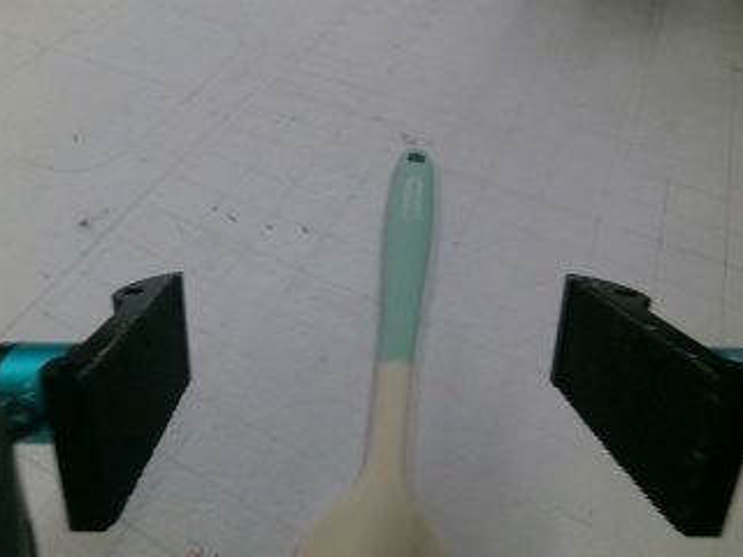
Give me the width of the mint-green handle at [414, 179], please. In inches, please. Around 0.7 in, I'd say.
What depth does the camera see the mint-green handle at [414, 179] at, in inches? Estimated at 8.7 in.
